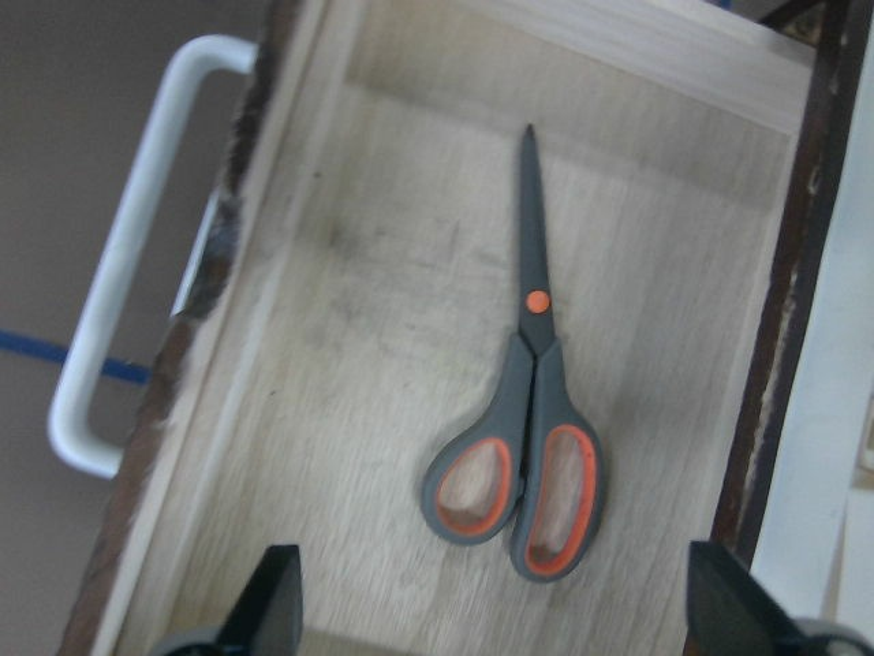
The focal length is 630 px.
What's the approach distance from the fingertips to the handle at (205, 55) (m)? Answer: Counting only the direction the gripper points, the handle at (205, 55) is ahead of the jaw tips by 0.087 m.
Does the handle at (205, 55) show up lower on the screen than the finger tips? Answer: No.
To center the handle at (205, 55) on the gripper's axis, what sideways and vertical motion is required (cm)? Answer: The sideways and vertical offset from the gripper's axis to the handle at (205, 55) is 9.9 cm to the left and 15.0 cm up.
